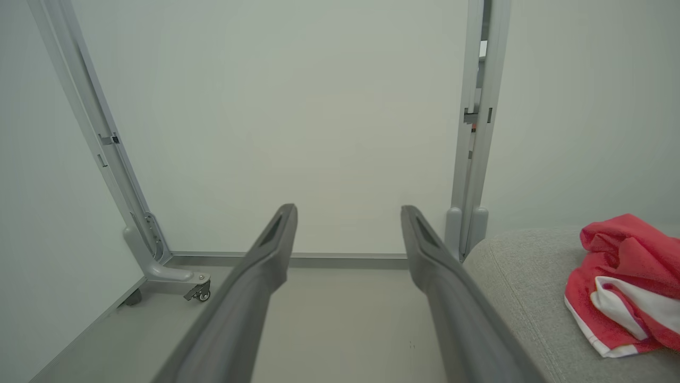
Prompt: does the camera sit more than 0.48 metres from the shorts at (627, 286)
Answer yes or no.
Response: No.

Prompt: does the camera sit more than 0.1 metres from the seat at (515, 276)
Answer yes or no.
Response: Yes.

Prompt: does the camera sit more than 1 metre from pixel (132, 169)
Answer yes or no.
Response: No.

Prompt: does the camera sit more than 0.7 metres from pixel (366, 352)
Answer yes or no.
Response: No.

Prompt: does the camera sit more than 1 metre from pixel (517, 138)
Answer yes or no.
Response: No.

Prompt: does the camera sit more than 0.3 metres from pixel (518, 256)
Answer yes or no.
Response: Yes.

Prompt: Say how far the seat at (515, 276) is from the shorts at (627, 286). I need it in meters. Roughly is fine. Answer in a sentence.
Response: It's about 0.12 metres.

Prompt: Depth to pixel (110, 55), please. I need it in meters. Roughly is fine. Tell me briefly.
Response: 0.63 metres from the camera.

